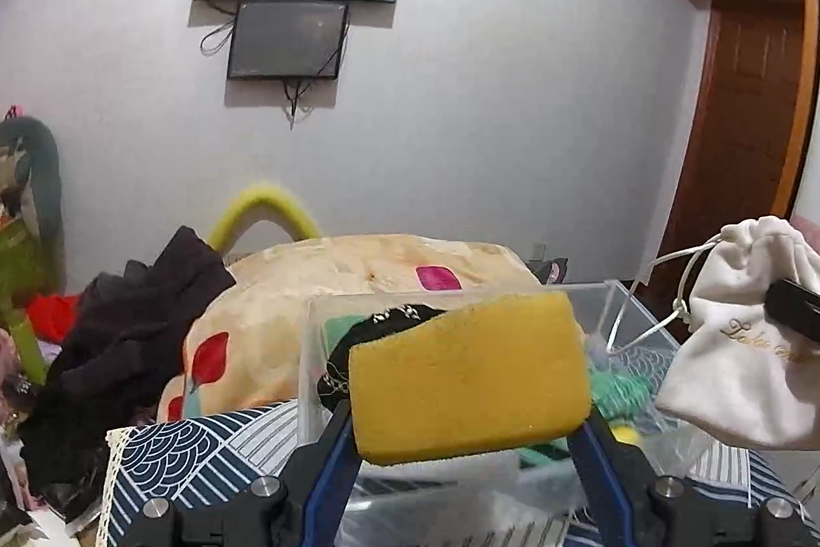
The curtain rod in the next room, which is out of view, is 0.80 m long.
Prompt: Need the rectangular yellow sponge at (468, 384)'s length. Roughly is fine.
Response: 7 cm end to end.

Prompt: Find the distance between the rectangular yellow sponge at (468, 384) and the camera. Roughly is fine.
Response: Its depth is about 10 cm.

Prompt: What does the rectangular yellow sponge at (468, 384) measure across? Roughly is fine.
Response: About 4 cm.

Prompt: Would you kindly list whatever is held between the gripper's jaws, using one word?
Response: Sponge

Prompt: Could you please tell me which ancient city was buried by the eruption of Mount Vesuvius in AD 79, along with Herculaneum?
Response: The city of Pompeii was buried by that eruption.

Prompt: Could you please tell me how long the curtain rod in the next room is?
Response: 0.80 m

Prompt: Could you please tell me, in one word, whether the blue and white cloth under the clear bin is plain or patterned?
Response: Patterned

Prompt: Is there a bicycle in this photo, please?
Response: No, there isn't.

